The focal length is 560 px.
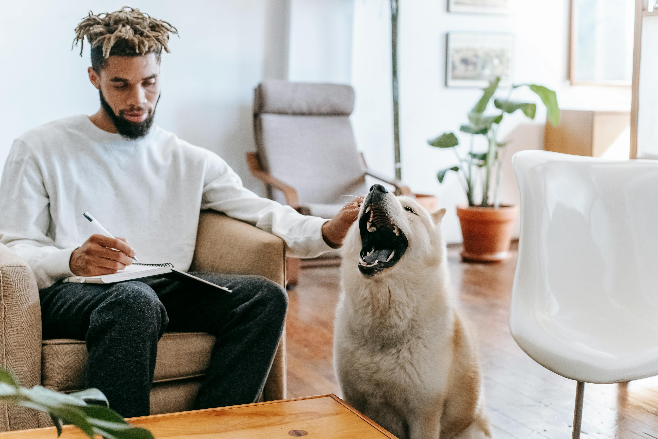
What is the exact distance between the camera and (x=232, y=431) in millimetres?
949

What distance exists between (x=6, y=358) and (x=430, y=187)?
3.59 metres

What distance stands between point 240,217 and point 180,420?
0.82 meters

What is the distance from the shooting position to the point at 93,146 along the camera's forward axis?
1620mm

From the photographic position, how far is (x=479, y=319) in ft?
8.98

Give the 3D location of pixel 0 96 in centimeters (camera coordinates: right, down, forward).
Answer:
(-184, -69, 314)

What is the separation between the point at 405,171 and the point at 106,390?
3416 mm

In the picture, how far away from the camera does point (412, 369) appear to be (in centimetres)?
120

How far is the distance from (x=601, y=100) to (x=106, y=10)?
155 inches

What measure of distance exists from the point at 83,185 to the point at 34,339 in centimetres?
51

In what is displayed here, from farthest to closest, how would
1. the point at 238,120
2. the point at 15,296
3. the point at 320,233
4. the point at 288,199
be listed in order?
the point at 238,120 → the point at 288,199 → the point at 320,233 → the point at 15,296

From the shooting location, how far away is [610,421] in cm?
171

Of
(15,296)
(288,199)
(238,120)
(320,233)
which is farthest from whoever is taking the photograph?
(238,120)

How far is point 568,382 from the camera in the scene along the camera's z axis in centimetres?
204

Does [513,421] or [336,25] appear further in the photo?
[336,25]

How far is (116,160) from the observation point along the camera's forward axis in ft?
5.38

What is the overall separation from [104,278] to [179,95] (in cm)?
251

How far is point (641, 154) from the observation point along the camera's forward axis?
185 centimetres

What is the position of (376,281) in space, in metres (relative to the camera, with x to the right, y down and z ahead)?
(0.11, 0.14, 1.24)

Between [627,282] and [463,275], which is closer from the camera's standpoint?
[627,282]

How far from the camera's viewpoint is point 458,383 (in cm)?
125

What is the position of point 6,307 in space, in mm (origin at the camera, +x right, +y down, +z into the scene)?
(-671, 184, 1166)

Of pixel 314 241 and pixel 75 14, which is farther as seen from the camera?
pixel 75 14
